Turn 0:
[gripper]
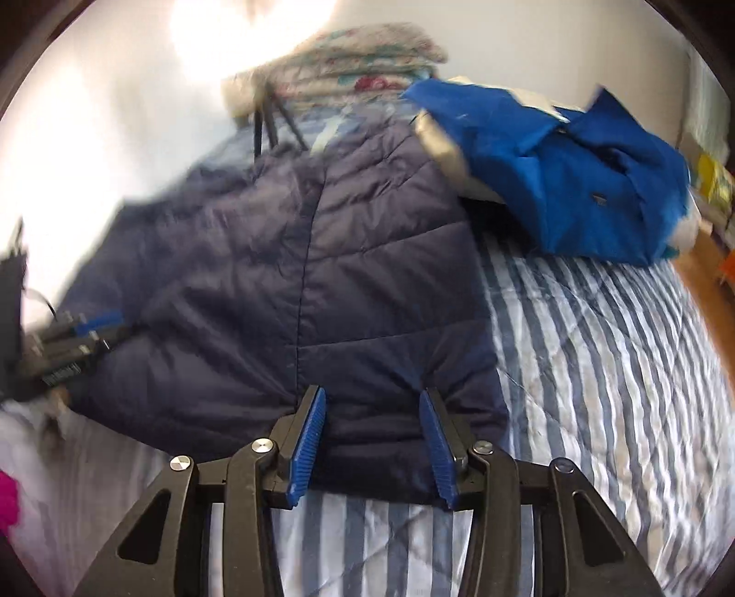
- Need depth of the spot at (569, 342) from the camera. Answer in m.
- Approx. 0.161 m
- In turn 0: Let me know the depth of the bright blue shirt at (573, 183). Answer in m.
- Approx. 0.143 m
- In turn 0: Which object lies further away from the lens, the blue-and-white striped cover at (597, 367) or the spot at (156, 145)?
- The spot at (156, 145)
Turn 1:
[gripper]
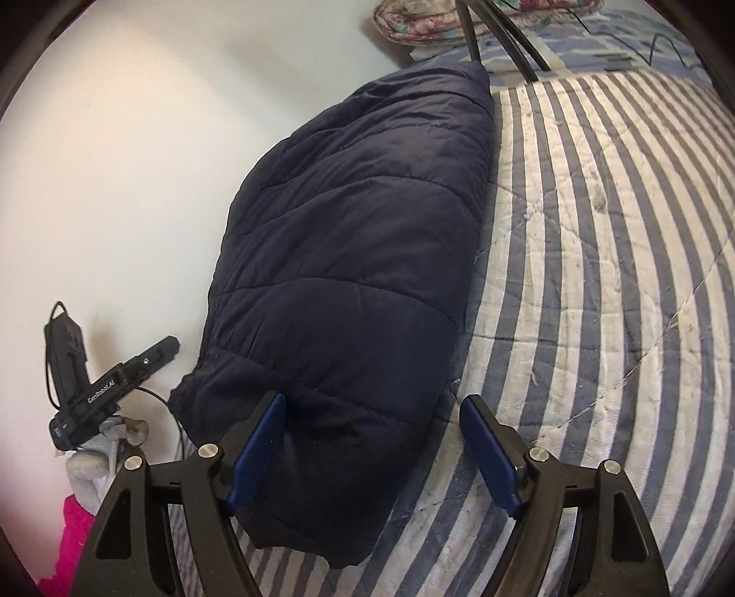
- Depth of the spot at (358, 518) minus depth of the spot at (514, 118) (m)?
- Approx. -0.076 m
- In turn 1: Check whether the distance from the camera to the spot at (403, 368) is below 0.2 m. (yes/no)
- Yes
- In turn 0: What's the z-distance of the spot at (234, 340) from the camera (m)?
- Approx. 0.155 m
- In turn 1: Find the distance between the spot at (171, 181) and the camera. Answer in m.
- Approx. 0.302 m
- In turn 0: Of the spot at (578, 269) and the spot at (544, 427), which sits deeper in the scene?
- The spot at (578, 269)
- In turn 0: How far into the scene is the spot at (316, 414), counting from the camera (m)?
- Approx. 0.106 m
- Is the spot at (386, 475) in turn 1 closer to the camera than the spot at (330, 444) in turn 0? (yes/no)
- Yes
